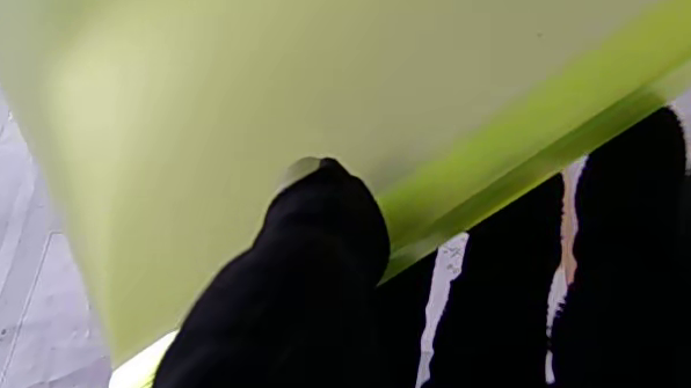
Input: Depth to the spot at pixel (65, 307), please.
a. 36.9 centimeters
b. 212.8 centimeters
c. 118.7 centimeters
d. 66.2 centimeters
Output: d
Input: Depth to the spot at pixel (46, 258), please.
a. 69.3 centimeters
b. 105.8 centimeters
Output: a
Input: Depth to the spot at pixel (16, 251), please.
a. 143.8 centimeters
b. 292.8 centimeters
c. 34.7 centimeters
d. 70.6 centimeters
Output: d
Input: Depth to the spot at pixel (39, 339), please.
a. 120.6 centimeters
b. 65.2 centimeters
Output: b
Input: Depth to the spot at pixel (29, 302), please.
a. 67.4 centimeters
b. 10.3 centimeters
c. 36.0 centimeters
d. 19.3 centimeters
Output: a
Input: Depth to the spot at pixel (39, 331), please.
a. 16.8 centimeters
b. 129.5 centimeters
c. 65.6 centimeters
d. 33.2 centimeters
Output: c
